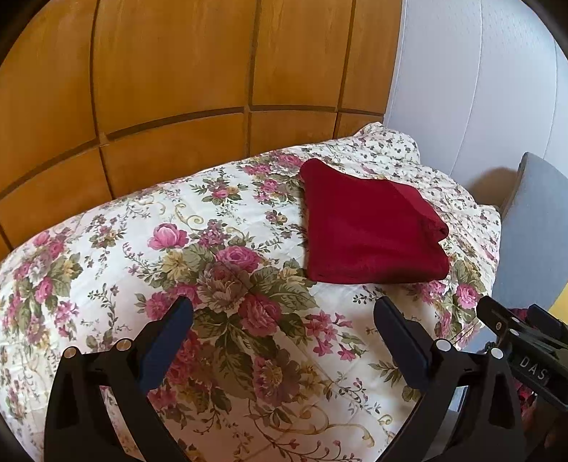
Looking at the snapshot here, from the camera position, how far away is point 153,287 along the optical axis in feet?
0.854

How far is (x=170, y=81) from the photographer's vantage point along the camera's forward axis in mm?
398

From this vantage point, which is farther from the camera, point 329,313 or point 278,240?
point 278,240

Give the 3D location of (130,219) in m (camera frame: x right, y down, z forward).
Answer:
(-0.294, -0.023, 0.355)

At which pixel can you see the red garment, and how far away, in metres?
(370,226), 0.338 metres

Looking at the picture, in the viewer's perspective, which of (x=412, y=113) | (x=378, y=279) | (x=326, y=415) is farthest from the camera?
(x=412, y=113)

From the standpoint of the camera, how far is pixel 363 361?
0.700 feet

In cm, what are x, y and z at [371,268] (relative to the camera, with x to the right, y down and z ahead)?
(12.0, 5.1, 28.8)

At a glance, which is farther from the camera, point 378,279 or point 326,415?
point 378,279

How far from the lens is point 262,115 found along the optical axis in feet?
2.060

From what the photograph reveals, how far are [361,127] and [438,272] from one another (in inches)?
35.93

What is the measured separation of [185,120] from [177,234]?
337 millimetres

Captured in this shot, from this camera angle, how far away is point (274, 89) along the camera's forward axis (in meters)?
0.596

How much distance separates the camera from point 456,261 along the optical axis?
382 mm

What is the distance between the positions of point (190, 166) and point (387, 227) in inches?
20.74

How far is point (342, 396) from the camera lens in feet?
0.592

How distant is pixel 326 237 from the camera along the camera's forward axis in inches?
13.02

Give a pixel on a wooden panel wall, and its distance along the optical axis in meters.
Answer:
(175, 68), 0.385 meters

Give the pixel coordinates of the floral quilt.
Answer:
[219,270]

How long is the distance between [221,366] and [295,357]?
0.080m
